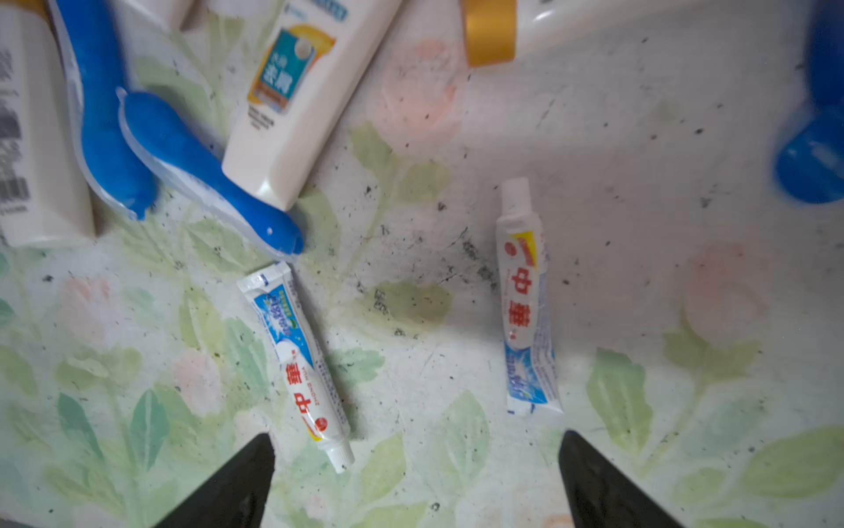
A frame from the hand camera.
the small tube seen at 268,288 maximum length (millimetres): 105
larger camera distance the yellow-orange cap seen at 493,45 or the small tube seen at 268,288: small tube
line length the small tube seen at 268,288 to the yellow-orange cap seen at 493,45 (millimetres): 145
